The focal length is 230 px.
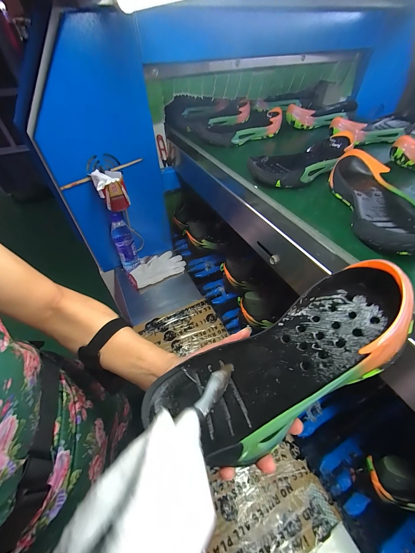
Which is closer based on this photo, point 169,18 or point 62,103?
point 169,18

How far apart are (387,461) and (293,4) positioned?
936 mm

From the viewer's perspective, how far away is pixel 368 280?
209 mm

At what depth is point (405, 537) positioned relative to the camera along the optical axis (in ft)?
1.401

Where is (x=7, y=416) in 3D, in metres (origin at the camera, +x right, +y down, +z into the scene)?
(-0.164, 0.115, 0.186)

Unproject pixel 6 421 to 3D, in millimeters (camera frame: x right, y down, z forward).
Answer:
(-164, 119, 186)

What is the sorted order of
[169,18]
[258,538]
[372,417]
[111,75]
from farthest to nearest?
[372,417], [111,75], [169,18], [258,538]

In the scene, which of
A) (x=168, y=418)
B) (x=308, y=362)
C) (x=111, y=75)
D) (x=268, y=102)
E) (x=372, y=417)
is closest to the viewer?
(x=168, y=418)

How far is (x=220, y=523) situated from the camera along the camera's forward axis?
40.7 cm

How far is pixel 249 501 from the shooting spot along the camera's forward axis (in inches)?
16.83

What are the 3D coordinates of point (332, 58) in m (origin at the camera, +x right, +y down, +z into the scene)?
(0.383, -0.670, 0.698)

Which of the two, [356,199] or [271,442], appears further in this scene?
[356,199]

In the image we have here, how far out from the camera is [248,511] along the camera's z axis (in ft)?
1.375

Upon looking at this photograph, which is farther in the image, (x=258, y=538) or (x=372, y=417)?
(x=372, y=417)

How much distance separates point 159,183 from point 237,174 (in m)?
0.323

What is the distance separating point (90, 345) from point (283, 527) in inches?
18.53

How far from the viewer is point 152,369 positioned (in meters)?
0.299

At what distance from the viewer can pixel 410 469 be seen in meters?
0.384

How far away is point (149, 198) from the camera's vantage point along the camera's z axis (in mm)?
775

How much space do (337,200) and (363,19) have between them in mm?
642

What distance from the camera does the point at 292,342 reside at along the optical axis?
232 millimetres

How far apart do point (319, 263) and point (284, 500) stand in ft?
1.492

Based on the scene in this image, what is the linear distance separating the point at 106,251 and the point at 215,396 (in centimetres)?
71.1
